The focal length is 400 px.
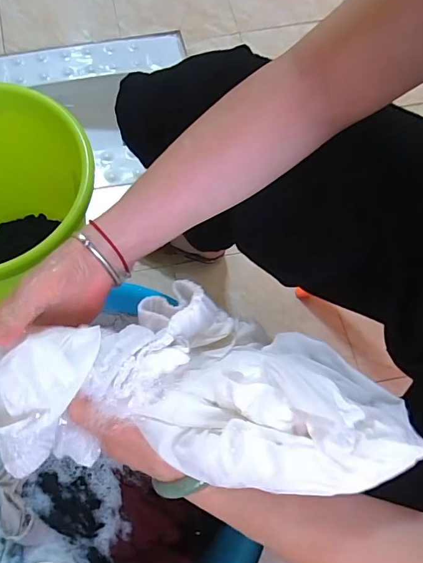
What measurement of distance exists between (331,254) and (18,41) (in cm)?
92.9

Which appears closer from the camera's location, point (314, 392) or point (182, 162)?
point (314, 392)

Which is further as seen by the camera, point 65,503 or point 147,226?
point 65,503

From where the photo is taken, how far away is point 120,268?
33.7 cm

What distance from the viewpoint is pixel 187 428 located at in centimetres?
27.3

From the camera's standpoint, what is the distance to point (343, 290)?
58.9 cm

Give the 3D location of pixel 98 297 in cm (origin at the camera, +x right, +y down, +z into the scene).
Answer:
(-10.3, 1.4, 33.5)

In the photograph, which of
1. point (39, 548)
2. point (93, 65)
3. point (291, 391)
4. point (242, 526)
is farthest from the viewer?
point (93, 65)

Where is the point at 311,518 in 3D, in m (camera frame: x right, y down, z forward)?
(0.063, 0.161, 0.281)

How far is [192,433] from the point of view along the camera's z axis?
273mm

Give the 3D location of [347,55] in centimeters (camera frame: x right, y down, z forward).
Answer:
(8.1, -14.3, 27.8)

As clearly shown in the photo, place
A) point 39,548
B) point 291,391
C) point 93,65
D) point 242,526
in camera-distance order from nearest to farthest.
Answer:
point 291,391
point 242,526
point 39,548
point 93,65

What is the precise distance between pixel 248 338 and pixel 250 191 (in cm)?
12.6

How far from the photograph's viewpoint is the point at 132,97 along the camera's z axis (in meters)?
0.408

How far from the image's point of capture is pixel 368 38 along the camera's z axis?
0.266 meters

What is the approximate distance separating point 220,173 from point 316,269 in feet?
1.002

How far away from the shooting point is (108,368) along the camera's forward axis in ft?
0.888

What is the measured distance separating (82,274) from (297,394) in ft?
0.606

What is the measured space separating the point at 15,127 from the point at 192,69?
0.344 metres

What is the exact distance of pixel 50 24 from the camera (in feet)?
3.097

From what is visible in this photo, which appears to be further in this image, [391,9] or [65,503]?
[65,503]

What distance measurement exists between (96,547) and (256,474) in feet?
1.392

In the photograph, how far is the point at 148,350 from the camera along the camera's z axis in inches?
10.87
